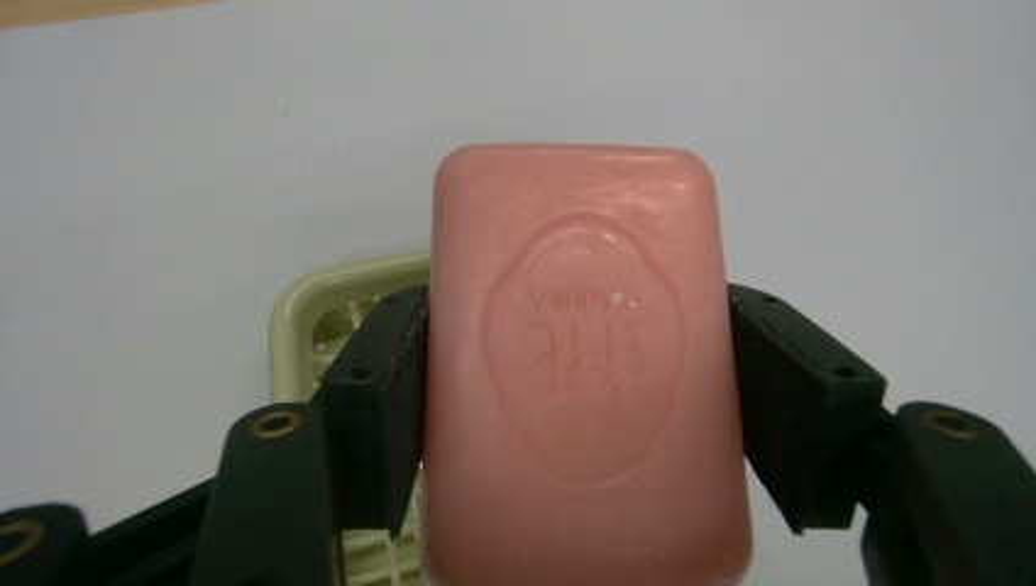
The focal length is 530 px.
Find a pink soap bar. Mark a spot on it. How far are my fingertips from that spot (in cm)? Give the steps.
Where the fingertips would meet: at (563, 328), depth ≈ 11.4 cm
Pink soap bar: at (585, 465), depth ≈ 7.8 cm
Ahead = object depth − fingertip depth = 7.8 − 11.4 = -3.6 cm
Right of the fingertips ≈ 0.0 cm
Down from the fingertips ≈ 1.8 cm
Total distance = √(ahead² + right² + down²) = √((-3.6)² + 0.0² + 1.8²) = 4.0 cm
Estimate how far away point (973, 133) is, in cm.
26.1
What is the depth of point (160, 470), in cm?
17.7
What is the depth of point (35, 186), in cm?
22.4
